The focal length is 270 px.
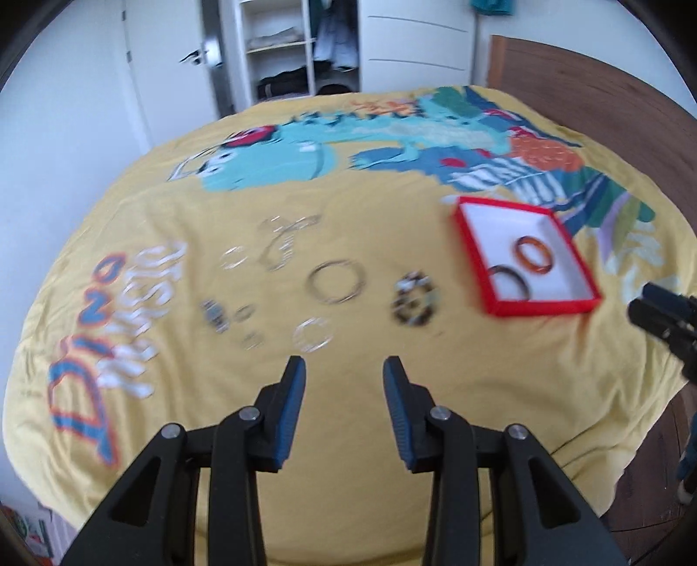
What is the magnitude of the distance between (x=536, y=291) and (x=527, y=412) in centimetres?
17.8

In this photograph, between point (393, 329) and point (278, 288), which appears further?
point (278, 288)

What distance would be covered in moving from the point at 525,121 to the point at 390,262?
2.829 feet

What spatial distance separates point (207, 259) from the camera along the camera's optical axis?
36.7 centimetres

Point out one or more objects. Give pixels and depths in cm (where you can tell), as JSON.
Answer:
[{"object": "thin metal bangle", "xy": [336, 281]}, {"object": "twisted silver bracelet", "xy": [312, 334]}, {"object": "beaded bracelet", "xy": [414, 301]}, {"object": "box", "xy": [545, 307], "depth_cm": 26.6}, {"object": "watch", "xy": [214, 316], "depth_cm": 30.2}]

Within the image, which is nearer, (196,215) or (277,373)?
(277,373)

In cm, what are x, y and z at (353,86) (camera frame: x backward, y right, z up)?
(-153.5, 5.8, 151.9)

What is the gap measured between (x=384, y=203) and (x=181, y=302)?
34.7cm

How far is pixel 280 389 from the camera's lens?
0.298 feet

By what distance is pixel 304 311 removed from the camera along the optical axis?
306 millimetres

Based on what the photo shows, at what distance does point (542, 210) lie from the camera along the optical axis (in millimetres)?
373

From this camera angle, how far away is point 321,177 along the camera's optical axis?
487 millimetres

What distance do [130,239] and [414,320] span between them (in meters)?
0.547

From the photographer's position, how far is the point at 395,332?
11.17 inches

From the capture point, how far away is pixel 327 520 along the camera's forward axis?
165 millimetres

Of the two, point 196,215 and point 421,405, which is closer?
point 421,405

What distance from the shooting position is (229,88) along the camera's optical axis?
139.4 centimetres

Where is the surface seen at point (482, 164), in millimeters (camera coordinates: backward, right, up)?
(-520, 323, 304)
